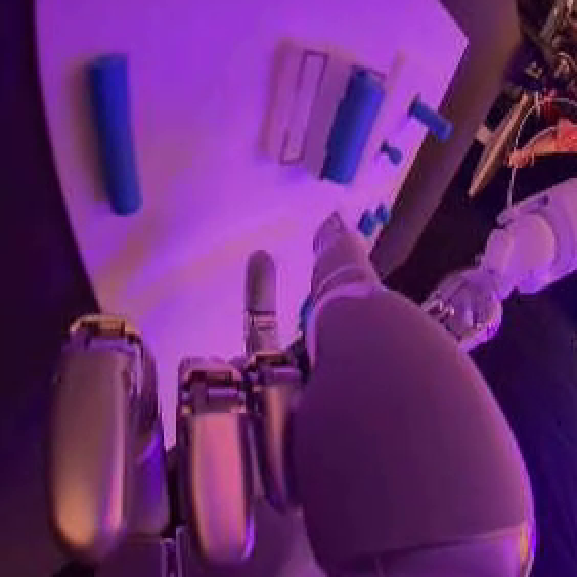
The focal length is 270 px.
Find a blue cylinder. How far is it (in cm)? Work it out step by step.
Position in the image: (359, 107)
Edge pixels: (332, 181), (371, 73)
Span in pixels = sqrt((371 - 332)**2 + (181 - 73)**2) = 115 px
Physical span ~ 6.1 cm
Distance = focal length * physical span / span in pixels = 270 * 6.1 / 115 = 14.3 cm
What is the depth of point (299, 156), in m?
0.155
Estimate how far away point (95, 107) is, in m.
0.061
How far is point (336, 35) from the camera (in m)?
0.123
